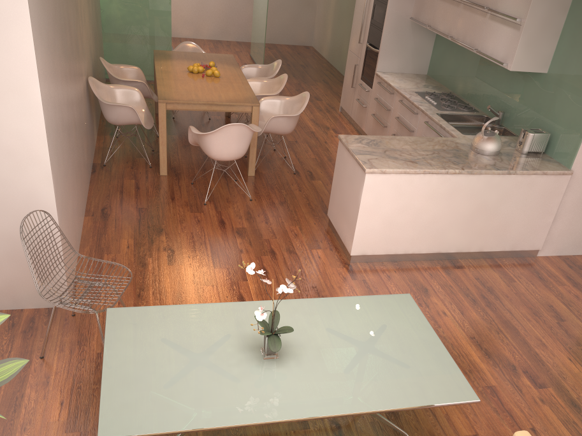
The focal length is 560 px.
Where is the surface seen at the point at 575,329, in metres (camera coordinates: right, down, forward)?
(2.26, 0.88, 4.40)

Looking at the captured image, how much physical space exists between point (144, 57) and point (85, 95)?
10.9 ft

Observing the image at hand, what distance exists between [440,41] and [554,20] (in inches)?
88.1

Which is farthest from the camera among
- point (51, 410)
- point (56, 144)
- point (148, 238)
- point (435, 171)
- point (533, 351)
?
point (148, 238)

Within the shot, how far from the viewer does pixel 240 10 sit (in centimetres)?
1207

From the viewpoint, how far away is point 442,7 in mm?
6409

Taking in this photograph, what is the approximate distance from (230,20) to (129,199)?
767 centimetres

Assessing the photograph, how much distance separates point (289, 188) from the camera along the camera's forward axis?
6137 mm

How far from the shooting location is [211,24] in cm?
1208

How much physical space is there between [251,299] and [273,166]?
2.63 metres

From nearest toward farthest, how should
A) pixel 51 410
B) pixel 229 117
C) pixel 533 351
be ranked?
pixel 51 410
pixel 533 351
pixel 229 117

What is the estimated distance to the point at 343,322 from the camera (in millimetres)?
3259

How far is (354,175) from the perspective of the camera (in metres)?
4.75

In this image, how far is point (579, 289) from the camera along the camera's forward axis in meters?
4.94

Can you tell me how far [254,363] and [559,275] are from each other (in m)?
3.47

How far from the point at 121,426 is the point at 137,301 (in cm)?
177

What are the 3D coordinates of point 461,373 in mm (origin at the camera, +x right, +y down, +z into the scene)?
(922, 839, 2968)

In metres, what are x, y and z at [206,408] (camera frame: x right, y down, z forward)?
(-0.40, 0.89, 2.57)

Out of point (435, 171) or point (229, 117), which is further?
point (229, 117)

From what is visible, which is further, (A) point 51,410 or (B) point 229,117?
(B) point 229,117

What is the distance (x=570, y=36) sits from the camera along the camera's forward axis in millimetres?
5008

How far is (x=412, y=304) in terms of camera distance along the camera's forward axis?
3.49 m

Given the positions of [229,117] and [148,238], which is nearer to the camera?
[148,238]
